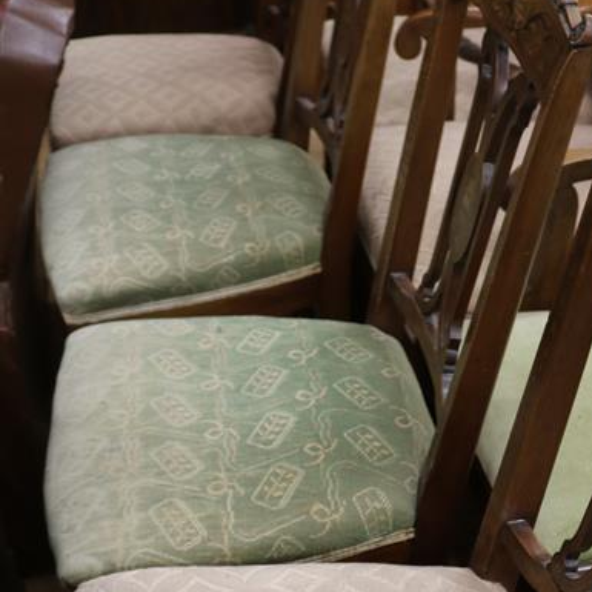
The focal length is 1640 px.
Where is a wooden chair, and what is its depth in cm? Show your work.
Location: (337, 385)
Opposite edges: (74, 583), (591, 20)
Span in the image = √((591 - 74)² + (583 - 20)²) = 764 px
True span ≈ 74.0 cm
Depth = focal length × true span / span in the image = 1640 × 74.0 / 764 = 158.8 cm
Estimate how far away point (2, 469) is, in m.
1.872
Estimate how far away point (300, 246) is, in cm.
191.8
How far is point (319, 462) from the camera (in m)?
1.612
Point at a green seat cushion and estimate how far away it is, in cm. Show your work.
Location: (229, 443)
Opposite edges: (48, 458), (429, 425)
Span in the image = √((429 - 48)² + (458 - 425)²) = 382 px
True span ≈ 37.8 cm
Depth = focal length × true span / span in the image = 1640 × 37.8 / 382 = 162.3 cm
